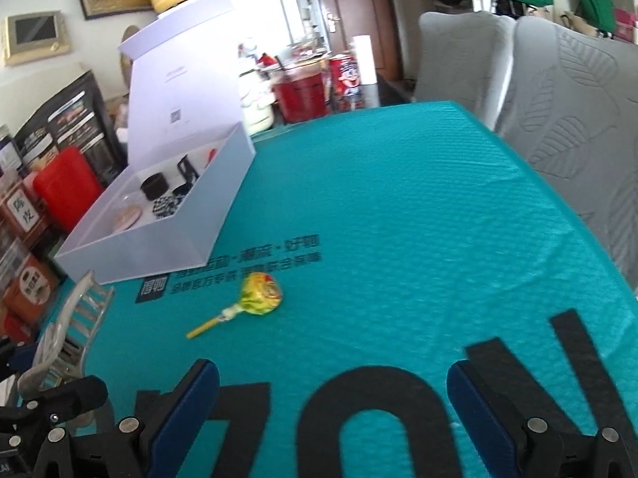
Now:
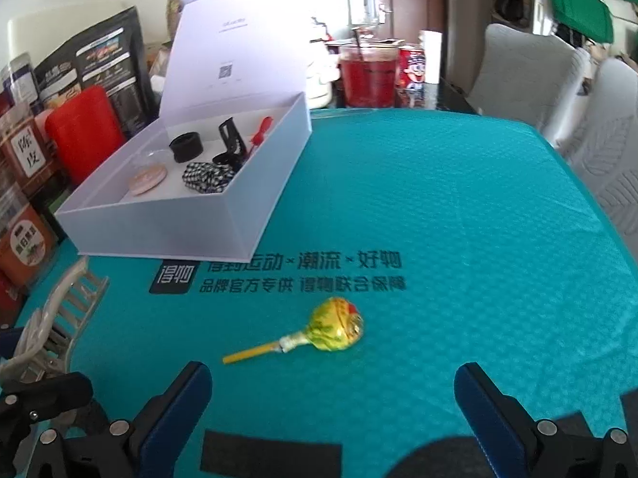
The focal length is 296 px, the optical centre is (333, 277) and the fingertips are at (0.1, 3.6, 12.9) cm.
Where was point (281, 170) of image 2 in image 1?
[227, 190]
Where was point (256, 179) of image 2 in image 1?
[204, 200]
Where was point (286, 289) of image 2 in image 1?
[231, 279]
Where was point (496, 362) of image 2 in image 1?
[399, 303]
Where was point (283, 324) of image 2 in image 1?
[228, 303]
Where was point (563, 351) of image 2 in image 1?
[473, 286]
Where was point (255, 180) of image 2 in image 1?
[202, 201]
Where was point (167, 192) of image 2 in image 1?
[143, 226]
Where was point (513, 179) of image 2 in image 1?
[428, 153]
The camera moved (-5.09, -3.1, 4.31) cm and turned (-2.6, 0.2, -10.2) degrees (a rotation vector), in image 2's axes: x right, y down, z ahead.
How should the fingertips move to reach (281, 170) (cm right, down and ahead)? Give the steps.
Match in image 1: (227, 190)
Lens distortion: too large to triangulate
Estimated depth ≈ 24.4 cm
Right of the camera ≈ -4.5 cm
Down from the camera ≈ -9.4 cm
Offset = (right, down, depth) − fingertips = (-4.5, -9.4, 24.4) − (0.1, 3.6, 12.9) = (-4.6, -13.0, 11.5) cm
Between the fingers? no
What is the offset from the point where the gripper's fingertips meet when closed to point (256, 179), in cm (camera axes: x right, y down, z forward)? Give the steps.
Match in image 1: (204, 200)
Lens distortion: too large to triangulate
Estimated depth ≈ 19.7 cm
Right of the camera ≈ -5.4 cm
Down from the camera ≈ -7.0 cm
Offset = (right, down, depth) − fingertips = (-5.4, -7.0, 19.7) − (0.1, 3.6, 12.9) = (-5.5, -10.6, 6.8) cm
Between the fingers? no
